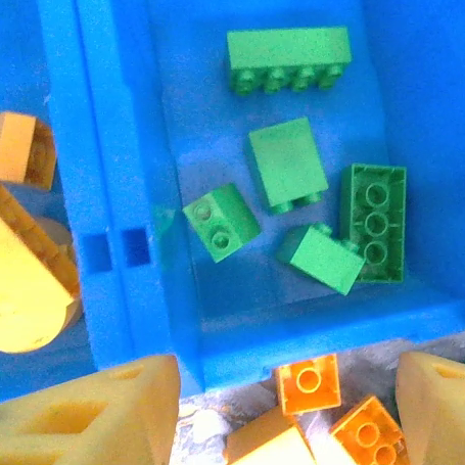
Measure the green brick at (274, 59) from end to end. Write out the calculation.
Actual span ≈ 6.3 cm
Edges: (230, 63), (351, 54)
Span in the image = √((351 − 230)² + (63 − 54)²) = 121 px
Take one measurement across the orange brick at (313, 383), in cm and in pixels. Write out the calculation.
Actual span ≈ 3.3 cm
Edges: (278, 391), (338, 379)
Span in the image = √((338 − 278)² + (391 − 379)²) = 61 px
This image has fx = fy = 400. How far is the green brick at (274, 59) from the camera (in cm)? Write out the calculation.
Depth = focal length × actual span / span in the image = 400 × 6.3 / 121 = 20.8 cm
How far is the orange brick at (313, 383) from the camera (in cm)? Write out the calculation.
Depth = focal length × actual span / span in the image = 400 × 3.3 / 61 = 21.6 cm
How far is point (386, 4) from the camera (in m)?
0.218
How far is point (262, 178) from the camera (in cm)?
19.8
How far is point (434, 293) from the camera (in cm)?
20.7
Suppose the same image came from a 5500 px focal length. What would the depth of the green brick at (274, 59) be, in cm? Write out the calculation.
Depth = focal length × actual span / span in the image = 5500 × 6.3 / 121 = 286.4 cm
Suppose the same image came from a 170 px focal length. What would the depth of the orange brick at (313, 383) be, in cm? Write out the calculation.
Depth = focal length × actual span / span in the image = 170 × 3.3 / 61 = 9.2 cm
